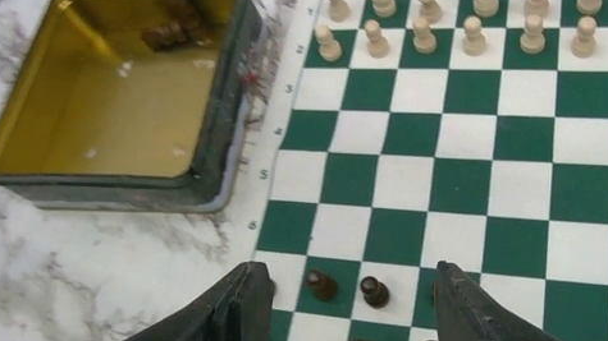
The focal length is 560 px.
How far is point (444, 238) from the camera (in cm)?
34.5
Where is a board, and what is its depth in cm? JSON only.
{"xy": [580, 175], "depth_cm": 34.2}
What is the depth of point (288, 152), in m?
0.392
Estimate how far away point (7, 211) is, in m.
0.433
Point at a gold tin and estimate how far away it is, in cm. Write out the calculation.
Position in the image: (117, 137)
Edge pixels: (12, 89), (246, 94)
Size in pixels = sqrt((246 - 12)**2 + (94 - 89)**2) = 234 px
Real size ~ 18.2 cm
Depth = focal length * real size / size in pixels = 560 * 18.2 / 234 = 43.6 cm
